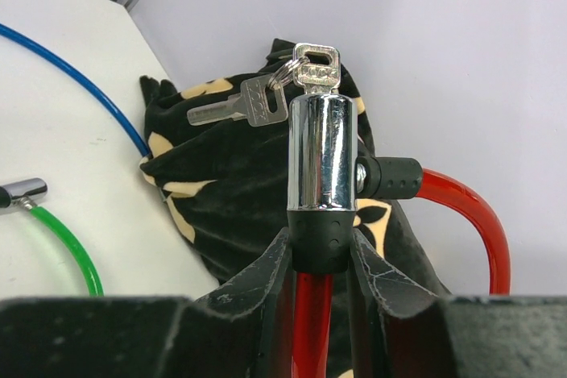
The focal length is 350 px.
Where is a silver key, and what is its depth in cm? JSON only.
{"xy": [316, 76], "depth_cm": 12.8}
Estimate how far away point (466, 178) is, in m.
0.620
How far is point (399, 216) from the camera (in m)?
0.549
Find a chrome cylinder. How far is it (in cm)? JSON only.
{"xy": [321, 189], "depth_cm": 11.5}
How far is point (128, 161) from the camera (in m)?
0.502
